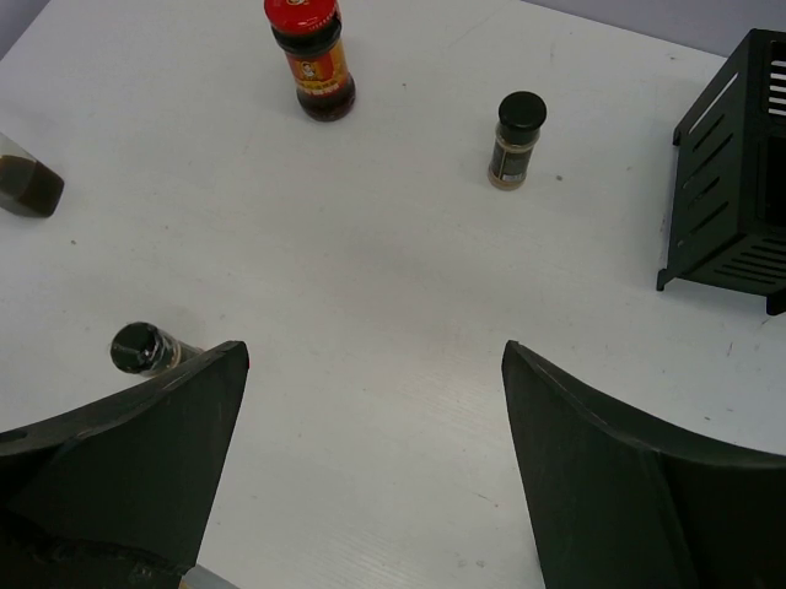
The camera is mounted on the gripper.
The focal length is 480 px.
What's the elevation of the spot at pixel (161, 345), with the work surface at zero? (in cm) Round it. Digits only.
10

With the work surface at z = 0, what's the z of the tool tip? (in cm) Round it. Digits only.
30

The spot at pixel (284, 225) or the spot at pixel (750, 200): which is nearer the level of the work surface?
spot at pixel (284, 225)

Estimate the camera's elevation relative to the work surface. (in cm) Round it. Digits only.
45

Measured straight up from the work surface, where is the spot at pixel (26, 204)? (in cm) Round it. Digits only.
3

